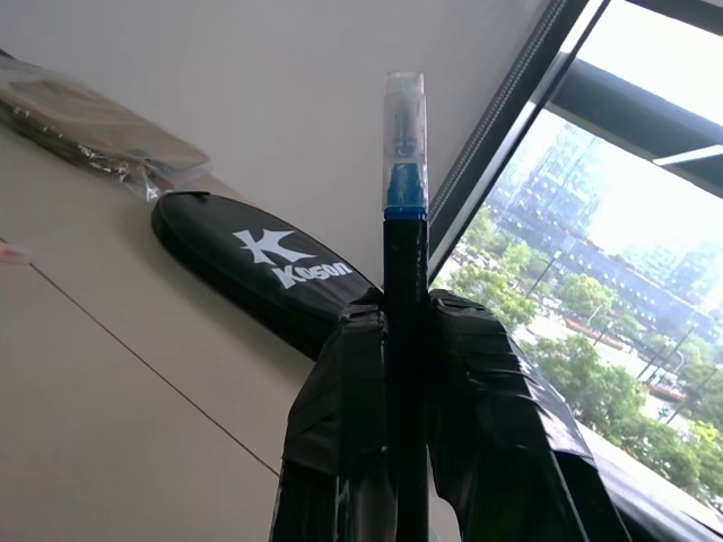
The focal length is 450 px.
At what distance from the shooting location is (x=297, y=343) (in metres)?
0.344

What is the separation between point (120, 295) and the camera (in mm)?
294

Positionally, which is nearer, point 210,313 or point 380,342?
point 380,342

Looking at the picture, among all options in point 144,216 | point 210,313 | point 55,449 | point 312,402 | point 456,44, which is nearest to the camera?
point 312,402

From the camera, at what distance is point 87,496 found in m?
0.168

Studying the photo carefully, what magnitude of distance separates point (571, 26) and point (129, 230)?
85.6 centimetres

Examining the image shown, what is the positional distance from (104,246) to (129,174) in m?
0.136

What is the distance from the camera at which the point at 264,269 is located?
1.199ft

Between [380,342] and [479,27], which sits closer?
[380,342]

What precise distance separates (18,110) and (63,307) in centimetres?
29.7

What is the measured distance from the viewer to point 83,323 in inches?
9.93

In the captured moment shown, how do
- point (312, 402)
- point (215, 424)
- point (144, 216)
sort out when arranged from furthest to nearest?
point (144, 216) → point (215, 424) → point (312, 402)

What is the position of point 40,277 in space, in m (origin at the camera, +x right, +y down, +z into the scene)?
(-0.194, 0.003, 0.268)

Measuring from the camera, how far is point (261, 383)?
28.6cm

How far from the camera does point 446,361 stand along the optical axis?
71 mm

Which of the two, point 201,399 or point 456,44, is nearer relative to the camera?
point 201,399

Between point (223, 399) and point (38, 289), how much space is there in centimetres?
12.7

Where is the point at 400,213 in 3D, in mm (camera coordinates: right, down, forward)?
(9, -12, 93)

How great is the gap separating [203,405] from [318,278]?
0.182m

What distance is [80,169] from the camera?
0.443 meters

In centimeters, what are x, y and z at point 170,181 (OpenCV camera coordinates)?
(-20.9, -10.2, 49.3)

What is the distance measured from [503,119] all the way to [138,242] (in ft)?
2.417

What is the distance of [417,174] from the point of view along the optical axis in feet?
0.314
